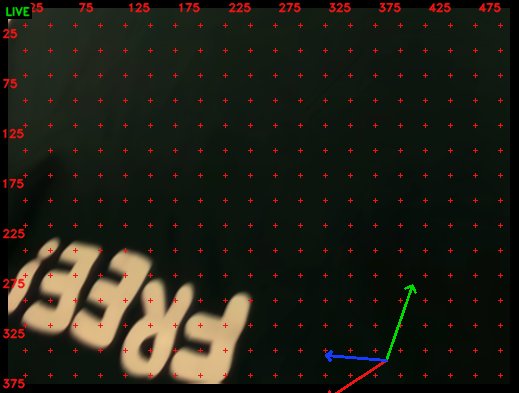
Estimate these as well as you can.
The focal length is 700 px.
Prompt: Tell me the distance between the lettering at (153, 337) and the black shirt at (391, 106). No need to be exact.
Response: 7 inches

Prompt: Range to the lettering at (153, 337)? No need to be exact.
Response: 14 inches

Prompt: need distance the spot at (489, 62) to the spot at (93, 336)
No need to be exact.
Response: 10 inches

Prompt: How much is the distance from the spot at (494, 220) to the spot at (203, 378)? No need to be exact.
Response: 6 inches

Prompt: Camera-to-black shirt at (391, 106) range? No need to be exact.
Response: 14 inches

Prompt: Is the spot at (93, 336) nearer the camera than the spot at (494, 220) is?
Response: no

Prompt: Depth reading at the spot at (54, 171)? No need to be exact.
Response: 19 inches

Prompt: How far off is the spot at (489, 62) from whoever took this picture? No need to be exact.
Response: 14 inches

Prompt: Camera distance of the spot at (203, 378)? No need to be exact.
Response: 13 inches

